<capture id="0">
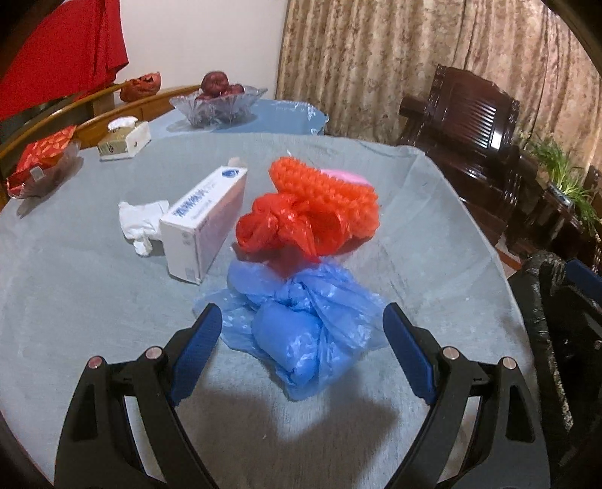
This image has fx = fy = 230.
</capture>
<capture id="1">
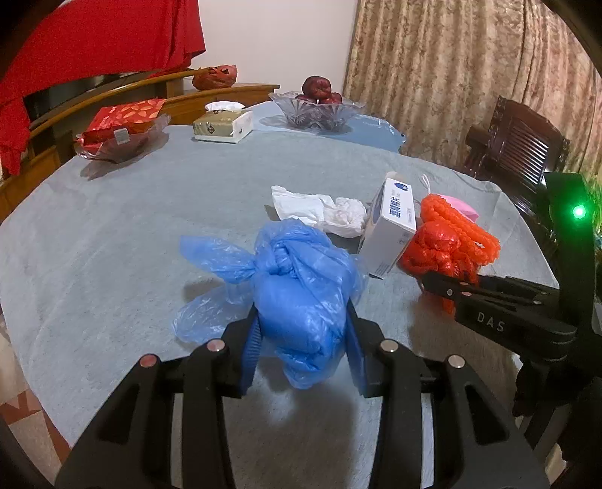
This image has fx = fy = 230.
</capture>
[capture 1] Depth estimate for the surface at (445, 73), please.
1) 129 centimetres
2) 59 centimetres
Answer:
1)
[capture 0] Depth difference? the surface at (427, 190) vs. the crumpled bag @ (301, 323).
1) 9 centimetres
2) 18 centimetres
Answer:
2)
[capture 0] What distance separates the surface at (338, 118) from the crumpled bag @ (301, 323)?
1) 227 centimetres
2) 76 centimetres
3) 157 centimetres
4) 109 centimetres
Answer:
1)
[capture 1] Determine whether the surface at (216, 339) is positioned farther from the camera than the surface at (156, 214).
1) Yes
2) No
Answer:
2)
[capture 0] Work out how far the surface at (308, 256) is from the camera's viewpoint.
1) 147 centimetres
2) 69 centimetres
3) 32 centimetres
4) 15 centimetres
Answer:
4)
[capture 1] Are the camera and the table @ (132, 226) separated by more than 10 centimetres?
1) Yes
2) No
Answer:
1)
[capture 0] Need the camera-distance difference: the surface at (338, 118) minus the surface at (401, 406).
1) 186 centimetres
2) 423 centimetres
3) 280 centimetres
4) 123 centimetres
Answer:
1)
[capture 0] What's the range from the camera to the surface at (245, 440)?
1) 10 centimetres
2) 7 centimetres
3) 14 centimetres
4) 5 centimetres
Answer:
1)
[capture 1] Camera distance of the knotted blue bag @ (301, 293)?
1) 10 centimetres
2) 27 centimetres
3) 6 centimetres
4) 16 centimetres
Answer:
1)
